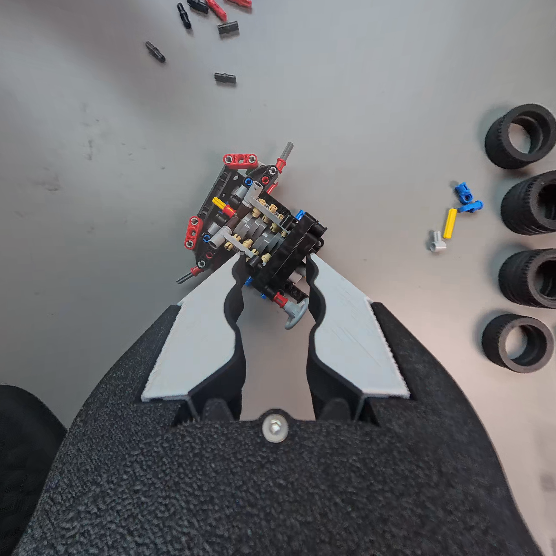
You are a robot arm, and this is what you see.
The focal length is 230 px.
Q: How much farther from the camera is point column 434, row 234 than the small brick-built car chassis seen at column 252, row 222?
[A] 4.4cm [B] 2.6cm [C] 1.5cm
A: B
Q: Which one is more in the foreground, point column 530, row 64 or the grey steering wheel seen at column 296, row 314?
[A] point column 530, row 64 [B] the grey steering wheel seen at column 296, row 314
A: B
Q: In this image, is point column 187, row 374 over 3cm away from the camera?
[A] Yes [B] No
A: A
